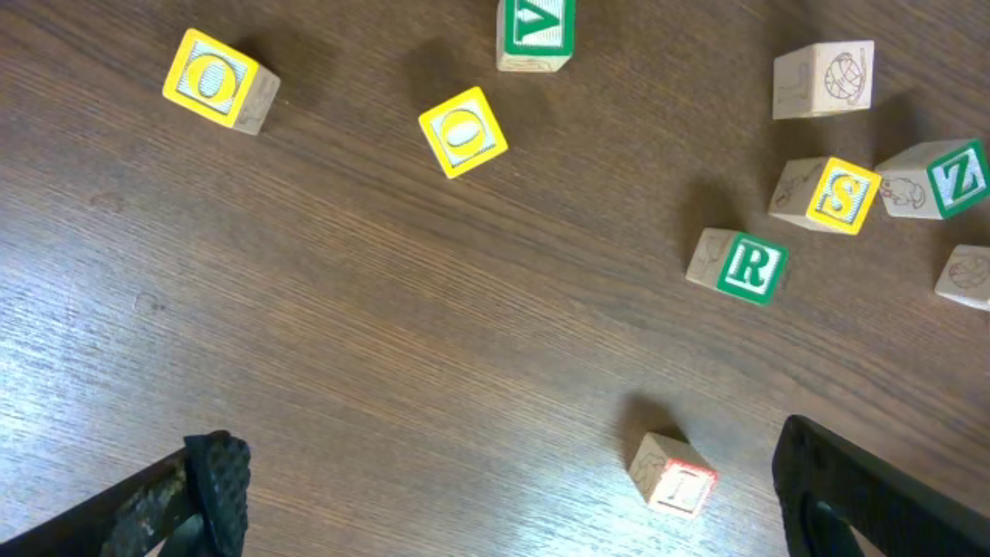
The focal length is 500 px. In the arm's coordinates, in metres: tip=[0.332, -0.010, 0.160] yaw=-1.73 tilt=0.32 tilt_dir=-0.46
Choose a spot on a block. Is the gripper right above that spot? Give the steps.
Block: at (218, 82)
Spot straight below the gripper: (463, 295)
Gap right in the image ≈ -0.103 m
Gap up in the image ≈ 0.097 m
Image right, in the arm's axes = (cos(yaw), sin(yaw)) = (cos(-1.73), sin(-1.73)) = (-0.159, -0.987)
Image up, in the arm's axes = (-sin(yaw), cos(yaw)) = (0.987, -0.159)
Move = gap right × image right + gap up × image up = -0.103 × (-0.159, -0.987) + 0.097 × (0.987, -0.159) = (0.112, 0.086) m
Goal = tip + move = (0.332, -0.010) + (0.112, 0.086) = (0.444, 0.076) m
Distance to move = √(0.112² + 0.086²) = 0.141 m
Lined up (within 0.02 m)? 0.141 ≥ 0.02, so no
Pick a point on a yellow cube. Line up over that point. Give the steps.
Yellow cube: at (461, 130)
Spot straight below the gripper: (463, 295)
Gap right in the image ≈ -0.002 m
Gap up in the image ≈ 0.079 m
Image right, in the arm's axes = (cos(yaw), sin(yaw)) = (cos(-1.73), sin(-1.73)) = (-0.159, -0.987)
Image up, in the arm's axes = (-sin(yaw), cos(yaw)) = (0.987, -0.159)
Move = gap right × image right + gap up × image up = -0.002 × (-0.159, -0.987) + 0.079 × (0.987, -0.159) = (0.078, -0.011) m
Goal = tip + move = (0.332, -0.010) + (0.078, -0.011) = (0.410, -0.021) m
Distance to move = √(0.078² + (-0.011)²) = 0.079 m
Lined up already (within 0.02 m)? 0.079 ≥ 0.02, so no
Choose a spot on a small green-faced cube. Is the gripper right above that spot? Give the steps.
Small green-faced cube: at (737, 262)
Spot straight below the gripper: (463, 295)
Gap right in the image ≈ 0.131 m
Gap up in the image ≈ 0.020 m
Image right, in the arm's axes = (cos(yaw), sin(yaw)) = (cos(-1.73), sin(-1.73)) = (-0.159, -0.987)
Image up, in the arm's axes = (-sin(yaw), cos(yaw)) = (0.987, -0.159)
Move = gap right × image right + gap up × image up = 0.131 × (-0.159, -0.987) + 0.020 × (0.987, -0.159) = (-0.001, -0.132) m
Goal = tip + move = (0.332, -0.010) + (-0.001, -0.132) = (0.331, -0.142) m
Distance to move = √((-0.001)² + (-0.132)²) = 0.132 m
Lined up (within 0.02 m)? 0.132 ≥ 0.02, so no
